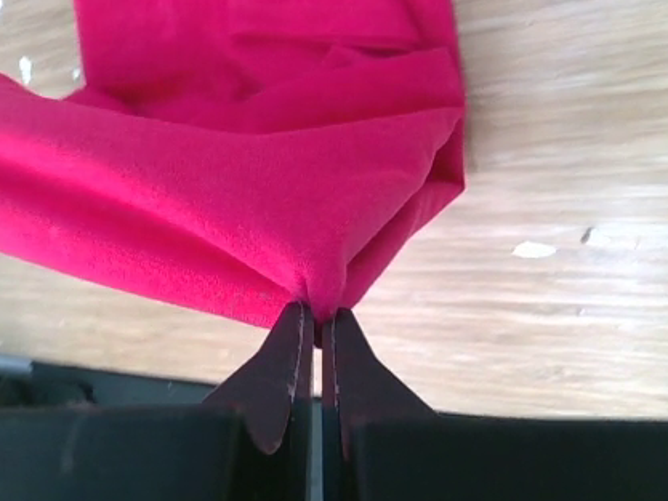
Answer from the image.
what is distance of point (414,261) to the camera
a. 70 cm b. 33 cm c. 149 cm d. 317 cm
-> b.
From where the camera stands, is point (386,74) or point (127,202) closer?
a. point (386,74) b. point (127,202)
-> b.
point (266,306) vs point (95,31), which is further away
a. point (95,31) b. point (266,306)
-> a.
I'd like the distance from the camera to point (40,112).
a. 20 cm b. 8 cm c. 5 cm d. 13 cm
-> a.
